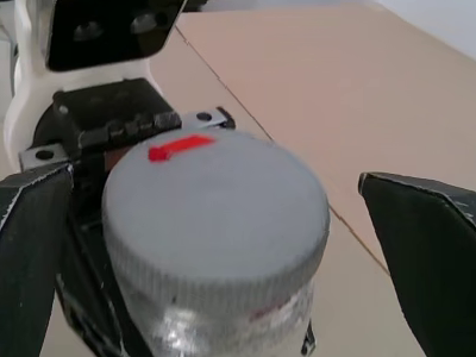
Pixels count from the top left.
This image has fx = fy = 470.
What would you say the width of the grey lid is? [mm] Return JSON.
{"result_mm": 47}
